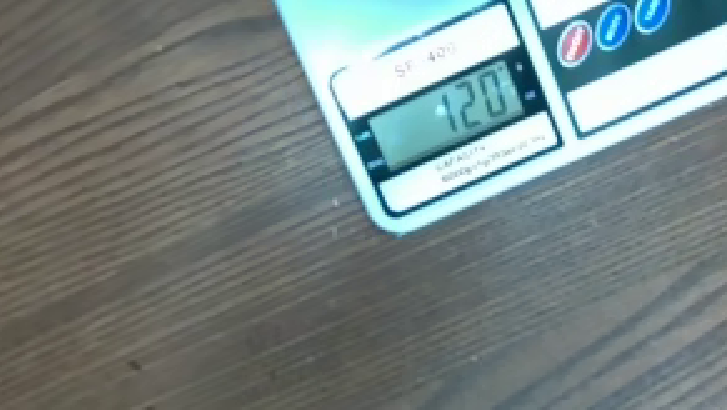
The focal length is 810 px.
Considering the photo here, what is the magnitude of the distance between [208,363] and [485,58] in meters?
0.16

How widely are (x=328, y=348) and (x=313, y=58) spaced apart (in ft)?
0.36

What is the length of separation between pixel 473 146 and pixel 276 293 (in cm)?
9.4

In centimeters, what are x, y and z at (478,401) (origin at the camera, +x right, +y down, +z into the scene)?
(4.5, 7.6, 30.9)

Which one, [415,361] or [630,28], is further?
[415,361]

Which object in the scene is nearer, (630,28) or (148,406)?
(630,28)

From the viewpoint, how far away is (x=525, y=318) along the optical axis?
307 millimetres

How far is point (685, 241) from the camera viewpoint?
30.1 cm

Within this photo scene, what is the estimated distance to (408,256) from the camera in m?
0.31

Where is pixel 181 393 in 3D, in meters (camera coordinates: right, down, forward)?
(-0.072, 0.075, 0.319)

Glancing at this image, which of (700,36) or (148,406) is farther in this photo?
(148,406)

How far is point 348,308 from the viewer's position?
0.31 metres

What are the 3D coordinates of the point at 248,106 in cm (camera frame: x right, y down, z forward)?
(-4.3, -3.6, 31.4)

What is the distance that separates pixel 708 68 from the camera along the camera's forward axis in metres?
0.28

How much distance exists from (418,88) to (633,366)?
133mm

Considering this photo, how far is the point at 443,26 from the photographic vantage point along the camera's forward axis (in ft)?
0.94

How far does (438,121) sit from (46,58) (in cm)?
15.1

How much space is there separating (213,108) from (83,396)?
125 millimetres

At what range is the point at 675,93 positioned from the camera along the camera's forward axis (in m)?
0.29

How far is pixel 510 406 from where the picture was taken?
1.011 ft

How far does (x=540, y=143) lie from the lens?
0.952ft
